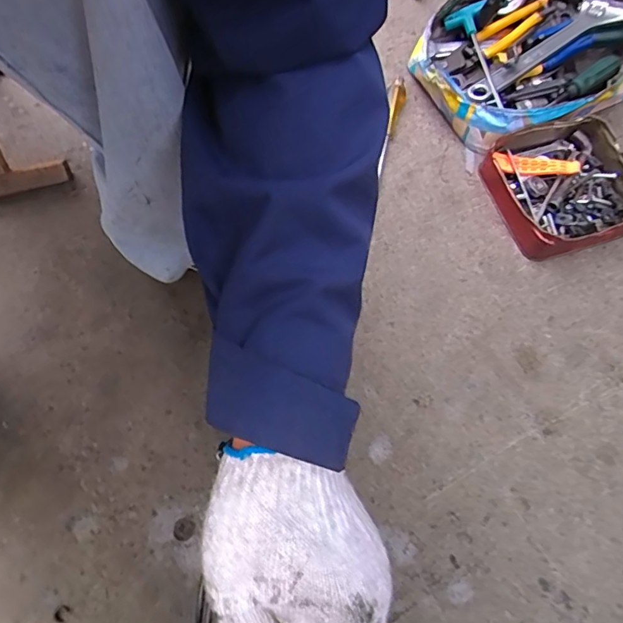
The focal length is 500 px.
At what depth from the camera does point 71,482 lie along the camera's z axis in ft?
1.657

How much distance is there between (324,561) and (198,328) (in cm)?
38.3

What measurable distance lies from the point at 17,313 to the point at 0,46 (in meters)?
0.367

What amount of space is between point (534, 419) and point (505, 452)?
0.050m

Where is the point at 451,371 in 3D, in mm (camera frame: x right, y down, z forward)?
(156, 67, 562)

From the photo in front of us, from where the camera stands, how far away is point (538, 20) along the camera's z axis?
0.707m

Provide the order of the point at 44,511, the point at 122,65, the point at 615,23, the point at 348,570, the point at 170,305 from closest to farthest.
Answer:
the point at 348,570 < the point at 122,65 < the point at 44,511 < the point at 170,305 < the point at 615,23

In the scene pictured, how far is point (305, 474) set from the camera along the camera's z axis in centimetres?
24.1

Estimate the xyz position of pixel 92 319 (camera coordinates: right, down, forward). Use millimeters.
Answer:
(-250, 9, 567)

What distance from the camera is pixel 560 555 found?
0.492 m

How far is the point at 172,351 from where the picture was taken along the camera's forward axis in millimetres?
562

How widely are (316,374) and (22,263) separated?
497 millimetres

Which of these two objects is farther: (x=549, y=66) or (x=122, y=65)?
(x=549, y=66)

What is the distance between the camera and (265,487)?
0.771ft

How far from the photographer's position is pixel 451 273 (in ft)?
2.001

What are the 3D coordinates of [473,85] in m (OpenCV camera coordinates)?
(0.221, -0.308, 0.678)

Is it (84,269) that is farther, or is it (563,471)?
(84,269)

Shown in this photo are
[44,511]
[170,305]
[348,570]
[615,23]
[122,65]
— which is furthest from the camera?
[615,23]

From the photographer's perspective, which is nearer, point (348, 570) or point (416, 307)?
point (348, 570)

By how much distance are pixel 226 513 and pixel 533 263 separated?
51.1 centimetres

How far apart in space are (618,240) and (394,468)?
15.55 inches

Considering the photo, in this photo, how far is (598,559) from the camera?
491mm

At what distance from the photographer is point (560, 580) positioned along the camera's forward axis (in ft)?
1.587
